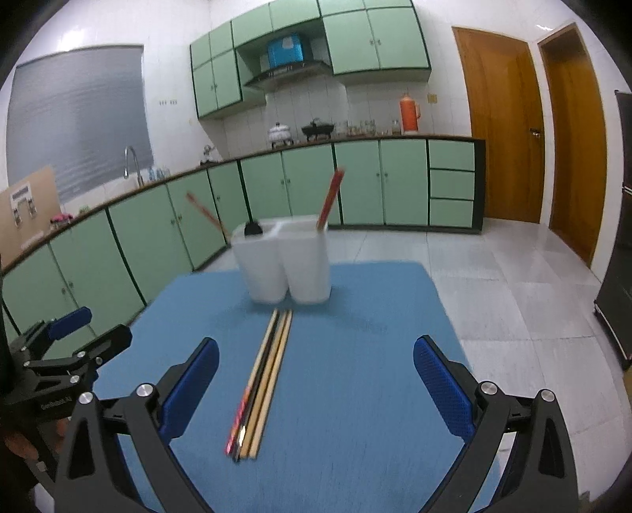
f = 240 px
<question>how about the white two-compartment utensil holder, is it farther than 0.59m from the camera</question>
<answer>no</answer>
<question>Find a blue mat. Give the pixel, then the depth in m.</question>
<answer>(348, 354), 0.29m</answer>
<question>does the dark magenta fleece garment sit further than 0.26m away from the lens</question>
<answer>not visible</answer>
